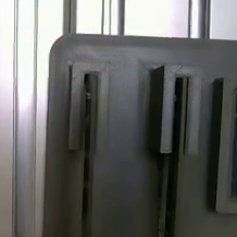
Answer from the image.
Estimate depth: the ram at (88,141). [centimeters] 17.3 centimeters
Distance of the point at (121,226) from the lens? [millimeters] 190 millimeters
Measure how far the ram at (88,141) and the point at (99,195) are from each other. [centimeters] 2.9 centimeters
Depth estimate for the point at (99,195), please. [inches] 7.4 inches
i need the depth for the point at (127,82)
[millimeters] 190 millimeters
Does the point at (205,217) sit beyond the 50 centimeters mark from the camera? No
